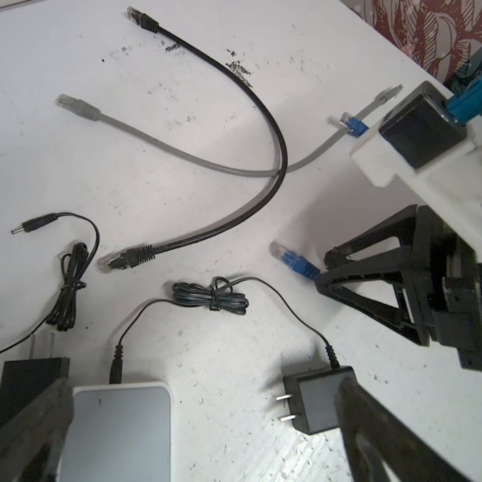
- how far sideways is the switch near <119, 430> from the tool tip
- left 52 millimeters
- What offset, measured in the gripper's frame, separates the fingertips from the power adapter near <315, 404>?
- right 83 millimeters; down 101 millimeters; forward 60 millimeters
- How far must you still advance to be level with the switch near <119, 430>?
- approx. 41 millimeters
